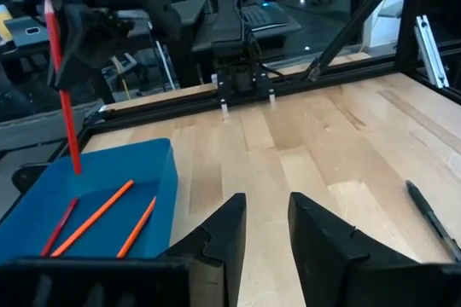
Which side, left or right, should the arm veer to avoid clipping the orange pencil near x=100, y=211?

right

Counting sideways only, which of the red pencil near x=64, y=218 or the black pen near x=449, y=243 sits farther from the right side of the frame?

the red pencil

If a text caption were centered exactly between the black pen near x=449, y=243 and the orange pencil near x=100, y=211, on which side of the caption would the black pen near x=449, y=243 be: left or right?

right

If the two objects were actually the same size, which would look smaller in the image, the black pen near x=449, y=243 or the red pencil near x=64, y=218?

the red pencil

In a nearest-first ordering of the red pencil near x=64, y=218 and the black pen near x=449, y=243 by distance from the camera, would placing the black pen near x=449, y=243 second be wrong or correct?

wrong

